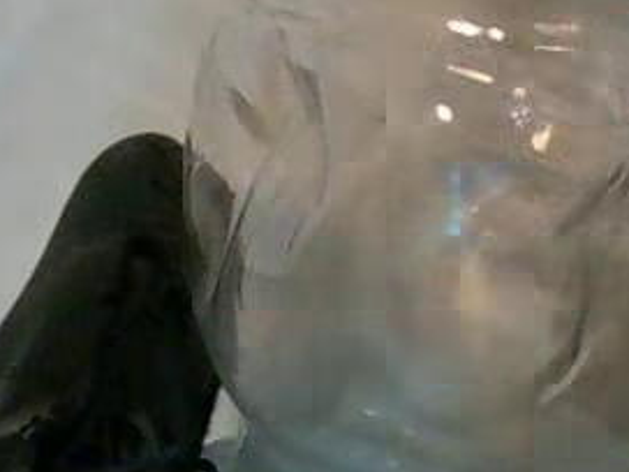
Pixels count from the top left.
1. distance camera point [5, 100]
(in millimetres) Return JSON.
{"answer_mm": 150}
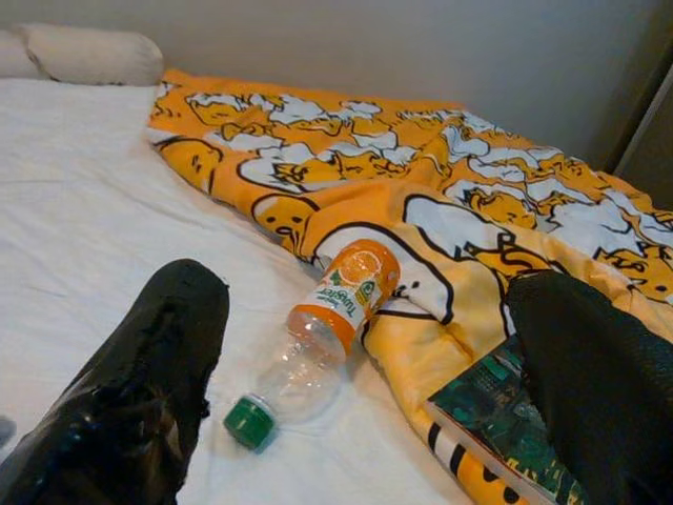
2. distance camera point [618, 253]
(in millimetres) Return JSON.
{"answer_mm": 564}
